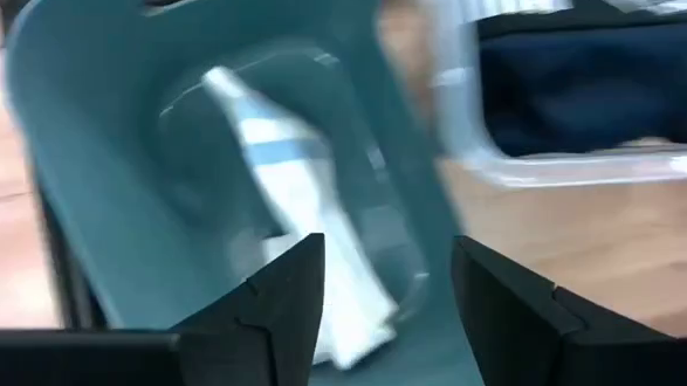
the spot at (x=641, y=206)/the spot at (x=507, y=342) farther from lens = The spot at (x=641, y=206)
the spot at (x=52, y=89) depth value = 0.185 m
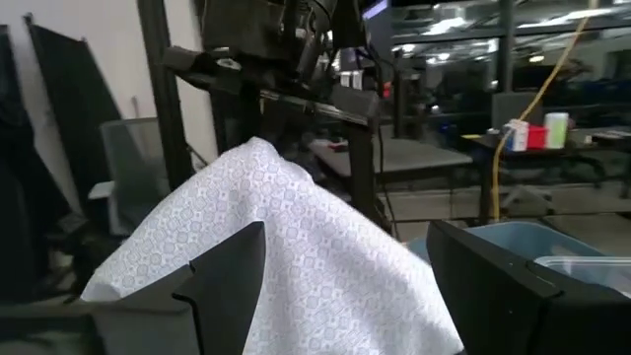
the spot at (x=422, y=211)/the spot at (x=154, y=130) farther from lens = The spot at (x=422, y=211)
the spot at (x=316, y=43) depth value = 0.264 m
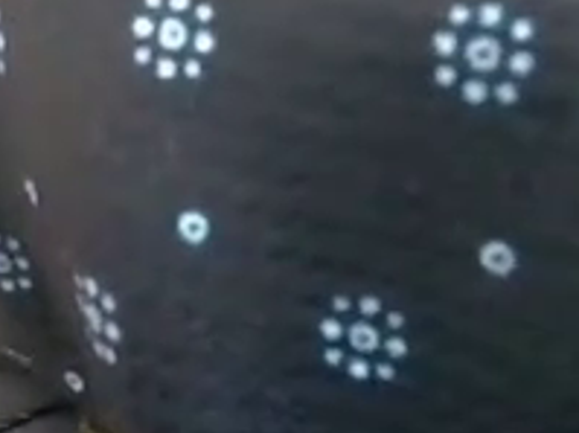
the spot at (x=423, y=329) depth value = 0.068 m
